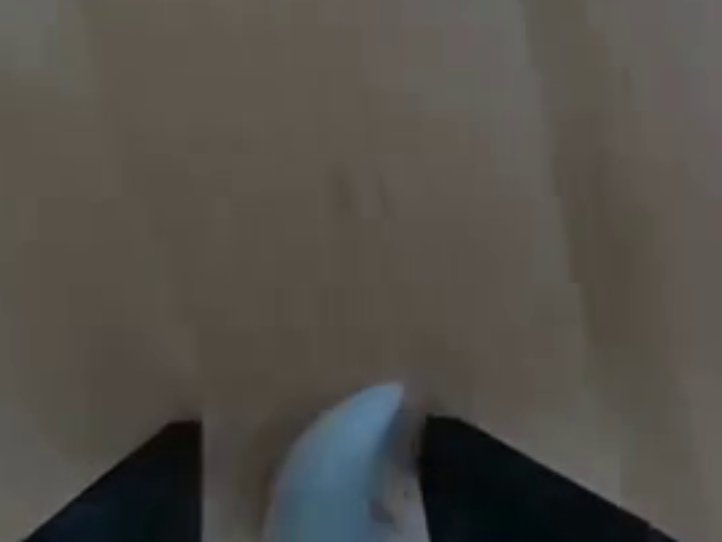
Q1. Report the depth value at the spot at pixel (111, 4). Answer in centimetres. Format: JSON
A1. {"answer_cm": 8.5}

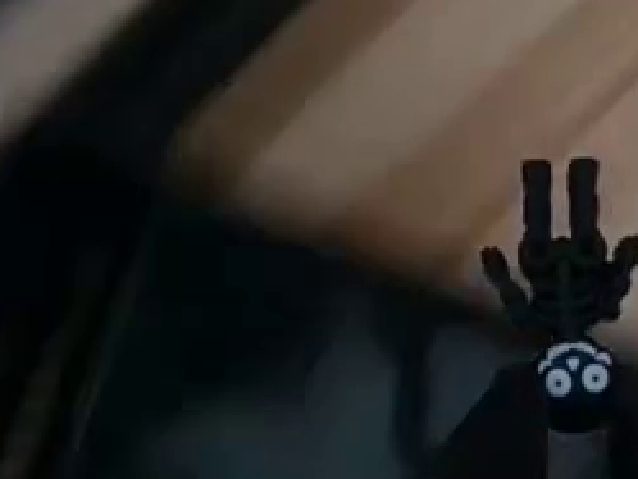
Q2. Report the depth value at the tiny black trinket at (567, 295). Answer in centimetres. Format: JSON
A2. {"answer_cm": 9.8}

